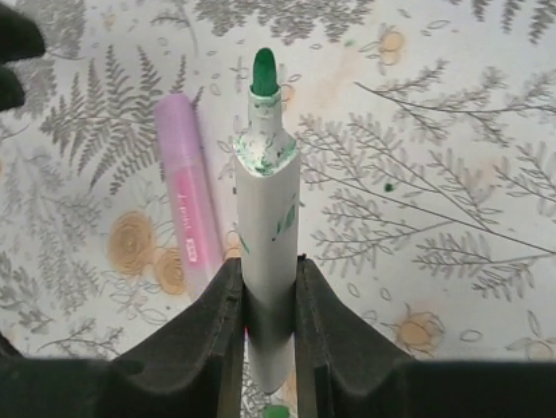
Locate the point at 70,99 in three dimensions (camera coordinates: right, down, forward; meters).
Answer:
(-0.150, -0.079, 0.376)

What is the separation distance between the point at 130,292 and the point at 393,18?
0.21 metres

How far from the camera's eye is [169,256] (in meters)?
0.31

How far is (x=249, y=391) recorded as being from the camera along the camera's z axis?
0.27 m

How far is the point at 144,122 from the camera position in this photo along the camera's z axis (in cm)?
33.2

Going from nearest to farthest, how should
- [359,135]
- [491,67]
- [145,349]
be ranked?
[145,349], [491,67], [359,135]

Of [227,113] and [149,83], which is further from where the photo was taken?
[149,83]

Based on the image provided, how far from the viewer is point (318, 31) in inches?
10.66

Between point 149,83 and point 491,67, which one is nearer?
point 491,67

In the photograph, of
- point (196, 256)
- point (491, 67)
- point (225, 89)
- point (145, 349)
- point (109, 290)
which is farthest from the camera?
point (109, 290)

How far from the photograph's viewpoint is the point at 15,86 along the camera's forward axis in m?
0.17

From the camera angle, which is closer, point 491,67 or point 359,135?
point 491,67

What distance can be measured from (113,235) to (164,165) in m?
0.07

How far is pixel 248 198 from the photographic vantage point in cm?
9.8

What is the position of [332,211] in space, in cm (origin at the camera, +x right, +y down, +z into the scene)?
(2.6, 0.1, 25.4)

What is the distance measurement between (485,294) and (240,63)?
17.7 centimetres

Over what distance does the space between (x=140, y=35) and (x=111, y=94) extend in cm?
4.3

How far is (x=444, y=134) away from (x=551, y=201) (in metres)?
0.05

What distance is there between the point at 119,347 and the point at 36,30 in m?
0.20

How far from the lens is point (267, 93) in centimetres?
8.5

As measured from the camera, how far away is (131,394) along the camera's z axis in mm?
41

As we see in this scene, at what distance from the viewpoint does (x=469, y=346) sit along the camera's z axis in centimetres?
21.4

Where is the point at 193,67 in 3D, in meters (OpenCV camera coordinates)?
(-0.051, -0.085, 0.315)
